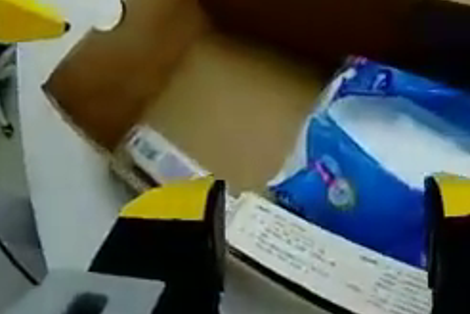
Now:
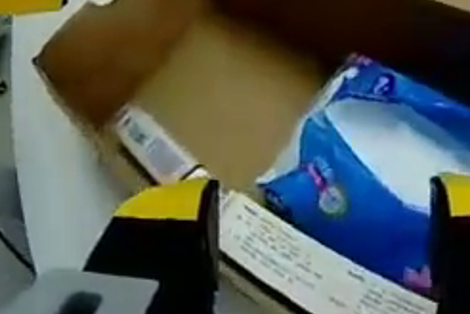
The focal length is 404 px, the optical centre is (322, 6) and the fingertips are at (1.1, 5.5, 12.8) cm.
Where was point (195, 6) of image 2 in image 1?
[193, 29]
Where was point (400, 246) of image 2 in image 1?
[410, 231]
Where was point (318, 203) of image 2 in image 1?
[327, 197]
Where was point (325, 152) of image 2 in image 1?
[331, 149]
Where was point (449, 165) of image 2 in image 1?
[451, 152]
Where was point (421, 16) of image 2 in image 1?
[412, 13]
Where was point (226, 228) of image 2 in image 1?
[238, 227]
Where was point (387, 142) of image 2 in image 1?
[389, 134]
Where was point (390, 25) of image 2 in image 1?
[383, 25]
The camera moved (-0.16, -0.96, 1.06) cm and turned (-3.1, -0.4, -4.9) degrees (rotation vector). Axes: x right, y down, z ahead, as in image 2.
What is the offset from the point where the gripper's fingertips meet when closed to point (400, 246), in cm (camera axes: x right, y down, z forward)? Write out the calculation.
In image 1: (410, 231)
Lens distortion: too large to triangulate
Depth by eye ~ 14.4 cm
Right of the camera ~ 3.2 cm
Down from the camera ~ 9.9 cm
Offset = (right, down, depth) - fingertips = (3.2, 9.9, 14.4) - (1.1, 5.5, 12.8) = (2.1, 4.4, 1.6) cm
Would closing now pinch that exact spot? no
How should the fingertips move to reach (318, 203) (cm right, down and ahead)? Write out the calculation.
In image 1: (327, 197)
Lens distortion: too large to triangulate
Depth by eye ~ 16.8 cm
Right of the camera ~ -0.2 cm
Down from the camera ~ 9.0 cm
Offset = (right, down, depth) - fingertips = (-0.2, 9.0, 16.8) - (1.1, 5.5, 12.8) = (-1.3, 3.5, 4.0) cm
Would closing now pinch that exact spot? no
